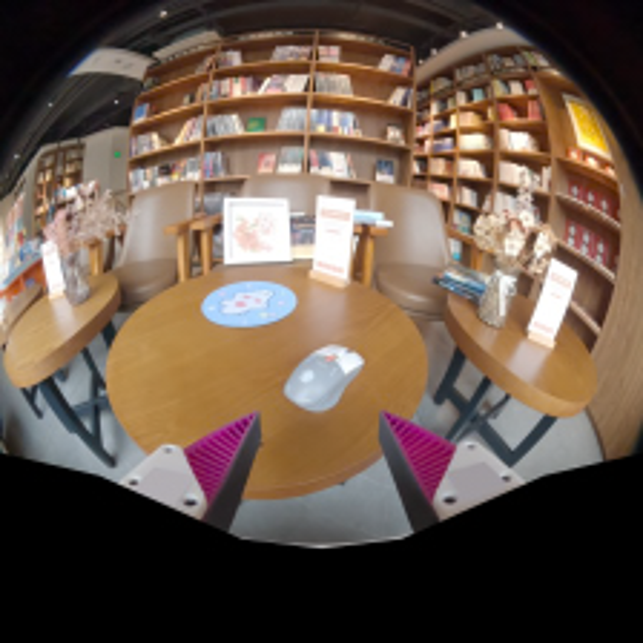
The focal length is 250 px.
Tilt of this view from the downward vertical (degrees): 58
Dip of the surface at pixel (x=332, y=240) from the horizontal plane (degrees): 90
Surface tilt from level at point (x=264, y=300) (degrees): 0
